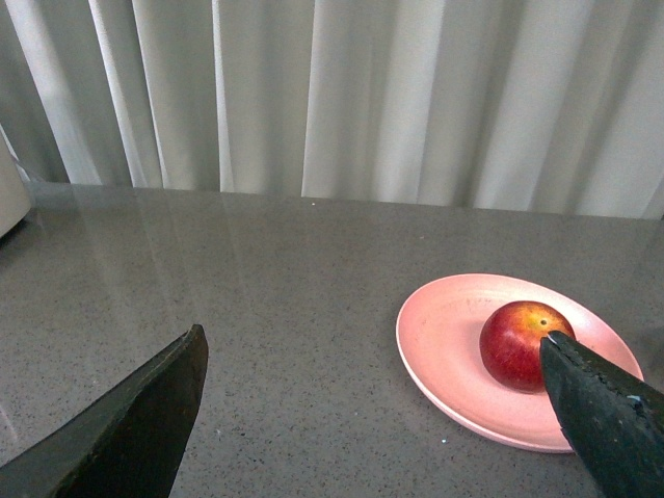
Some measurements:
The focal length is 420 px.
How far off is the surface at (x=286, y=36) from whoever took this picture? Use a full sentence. The camera is separated from the surface at (x=286, y=36) by 62.8 cm.
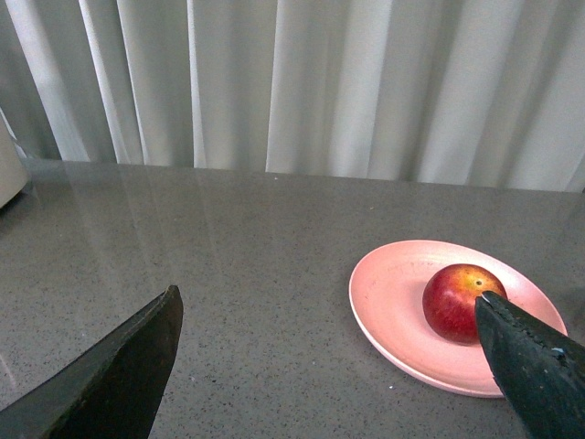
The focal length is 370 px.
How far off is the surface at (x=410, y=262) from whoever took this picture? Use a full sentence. The camera is separated from the surface at (x=410, y=262) by 49.0 cm.
